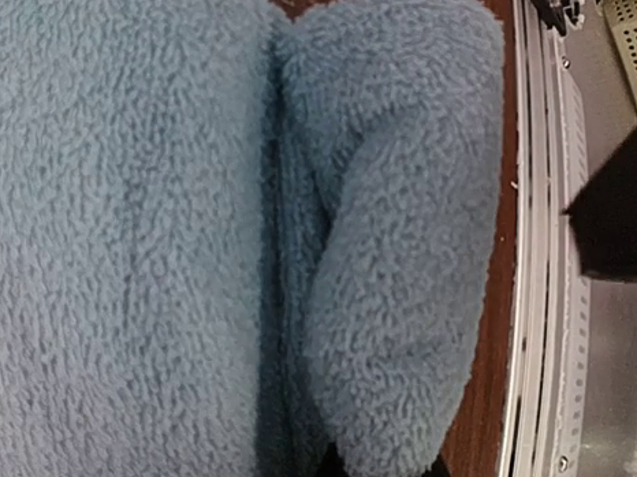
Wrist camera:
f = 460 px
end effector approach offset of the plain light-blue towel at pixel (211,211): 6 mm
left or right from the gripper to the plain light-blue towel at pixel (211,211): left
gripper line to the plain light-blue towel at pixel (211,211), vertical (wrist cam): up: 57 mm
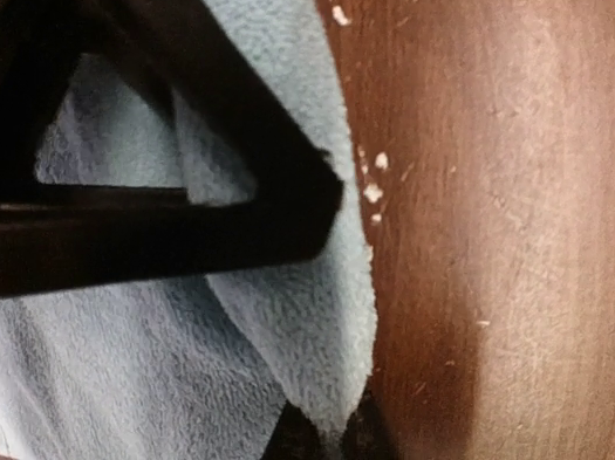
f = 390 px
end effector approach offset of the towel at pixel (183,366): 10 mm
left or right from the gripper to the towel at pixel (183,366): left
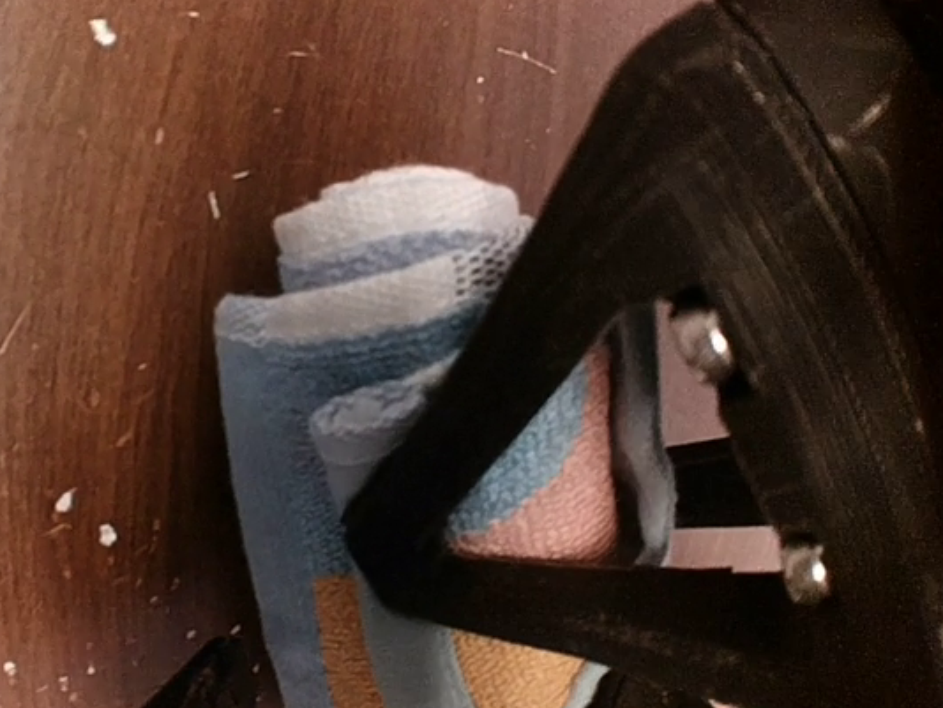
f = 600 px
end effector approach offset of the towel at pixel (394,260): 11 mm
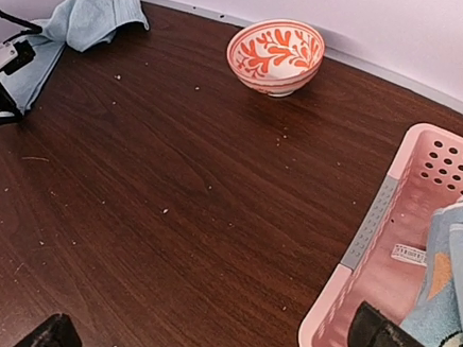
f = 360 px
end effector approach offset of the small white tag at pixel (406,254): 153 mm
